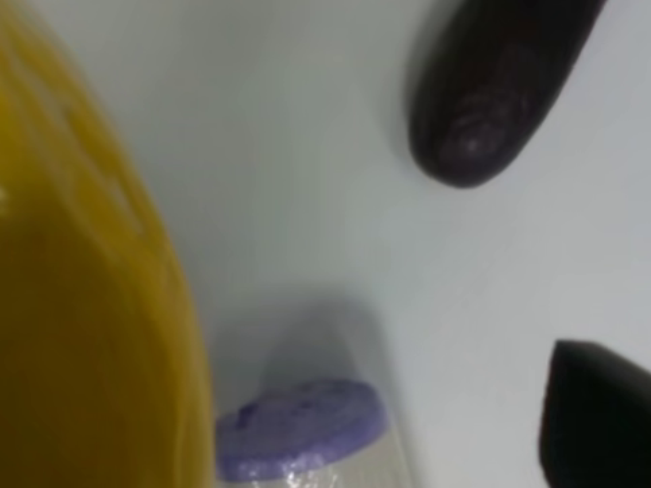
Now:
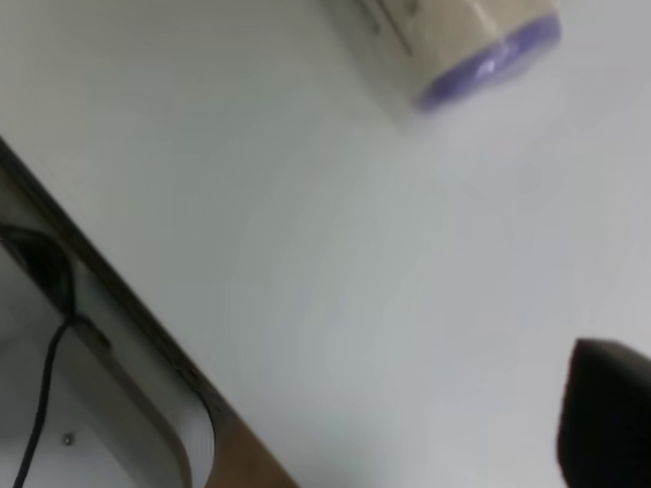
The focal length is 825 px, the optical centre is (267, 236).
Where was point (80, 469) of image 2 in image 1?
out of view
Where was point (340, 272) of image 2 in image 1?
out of view
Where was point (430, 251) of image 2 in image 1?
out of view
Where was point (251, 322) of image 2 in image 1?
out of view
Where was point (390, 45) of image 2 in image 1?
out of view
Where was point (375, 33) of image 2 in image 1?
out of view
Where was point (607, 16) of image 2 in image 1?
out of view
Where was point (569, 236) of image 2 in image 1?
out of view
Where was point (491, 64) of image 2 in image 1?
out of view
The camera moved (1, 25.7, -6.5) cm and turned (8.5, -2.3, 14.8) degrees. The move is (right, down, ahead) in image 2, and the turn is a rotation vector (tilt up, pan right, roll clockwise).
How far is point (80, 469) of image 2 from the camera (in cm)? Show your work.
In image 1: out of view, so can't triangulate
Depth ≈ 53.9 cm
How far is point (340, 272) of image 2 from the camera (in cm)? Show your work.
In image 1: out of view, so can't triangulate
Depth ≈ 36.4 cm
